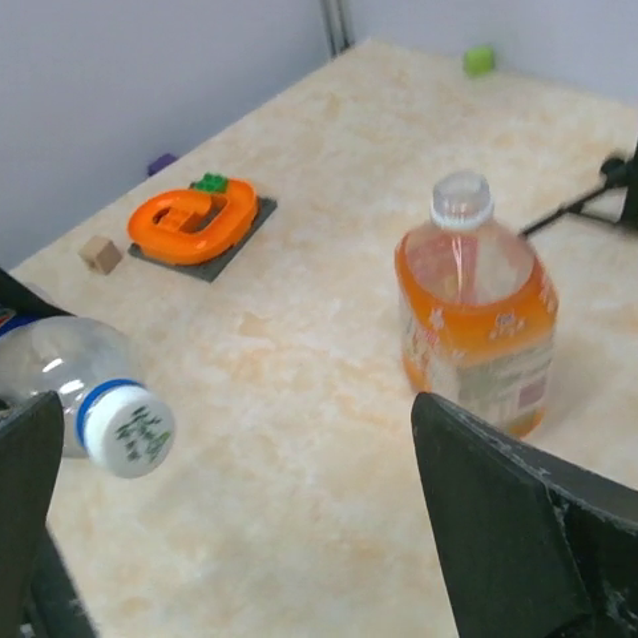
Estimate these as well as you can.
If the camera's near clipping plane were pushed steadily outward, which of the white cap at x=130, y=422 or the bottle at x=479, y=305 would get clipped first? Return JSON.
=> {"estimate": "the white cap"}
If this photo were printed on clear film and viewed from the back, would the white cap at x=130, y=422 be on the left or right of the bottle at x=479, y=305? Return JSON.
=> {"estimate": "right"}
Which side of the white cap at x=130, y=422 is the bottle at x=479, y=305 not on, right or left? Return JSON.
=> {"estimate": "left"}
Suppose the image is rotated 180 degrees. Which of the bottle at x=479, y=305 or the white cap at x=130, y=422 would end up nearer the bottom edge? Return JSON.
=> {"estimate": "the bottle"}
